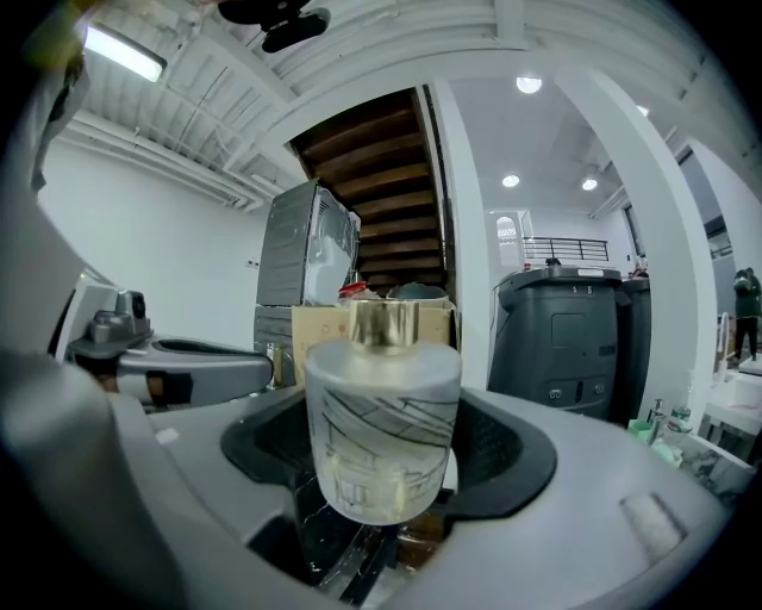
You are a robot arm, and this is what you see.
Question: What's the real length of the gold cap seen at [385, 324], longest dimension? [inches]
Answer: It measures roughly 1.1 inches.

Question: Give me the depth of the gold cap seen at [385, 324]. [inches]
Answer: Its depth is about 2.6 inches.

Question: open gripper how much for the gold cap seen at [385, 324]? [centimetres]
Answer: Around 1.8 centimetres, I'd say.

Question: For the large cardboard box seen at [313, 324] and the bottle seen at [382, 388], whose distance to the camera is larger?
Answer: I'd go with the large cardboard box.

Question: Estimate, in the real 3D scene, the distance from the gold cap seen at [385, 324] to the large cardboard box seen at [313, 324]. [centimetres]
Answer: It comes to 52.6 centimetres.

